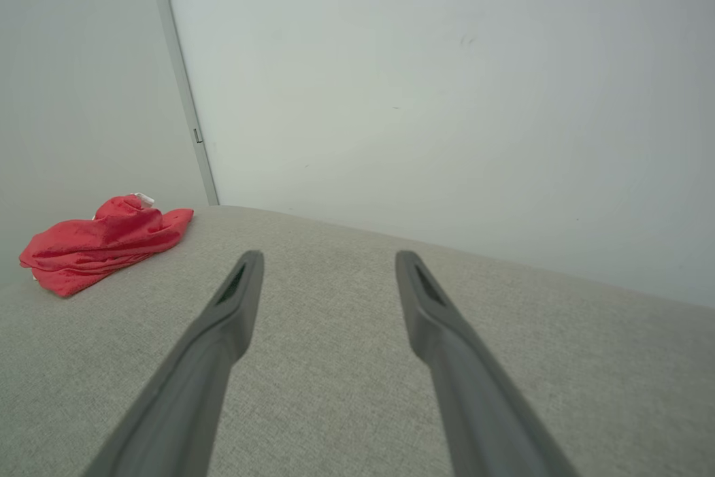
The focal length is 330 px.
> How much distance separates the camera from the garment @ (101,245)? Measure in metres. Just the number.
0.40
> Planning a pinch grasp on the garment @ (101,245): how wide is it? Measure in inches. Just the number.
3
